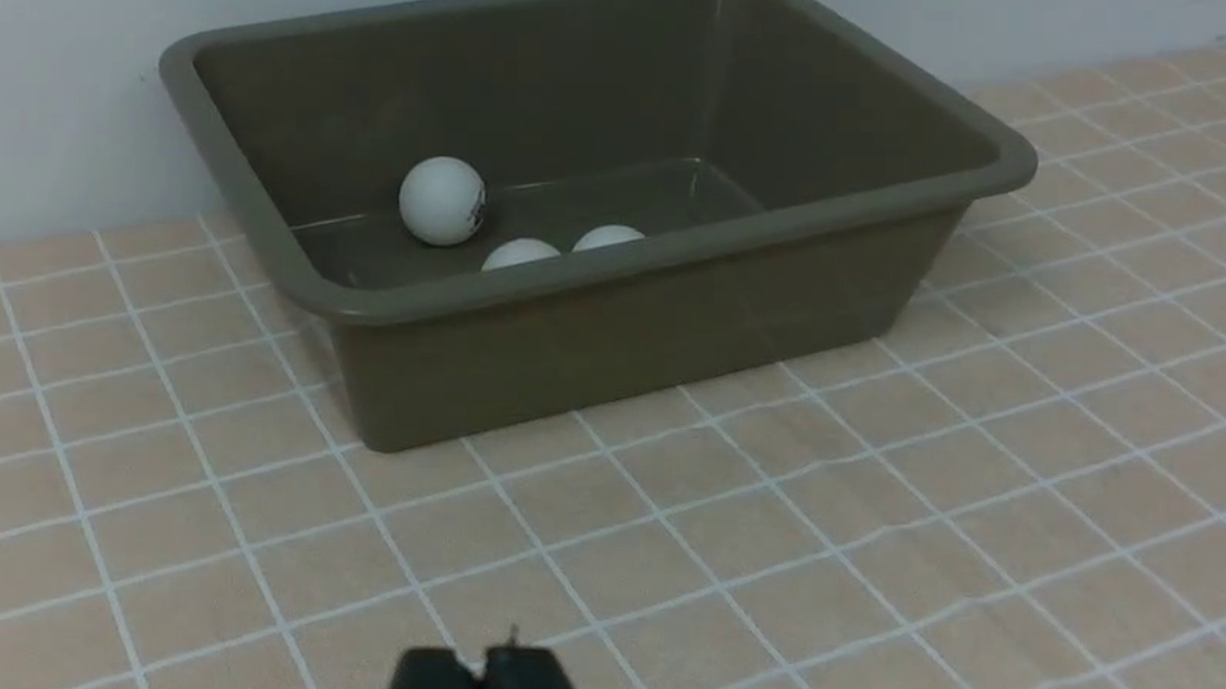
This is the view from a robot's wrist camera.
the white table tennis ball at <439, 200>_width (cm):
4
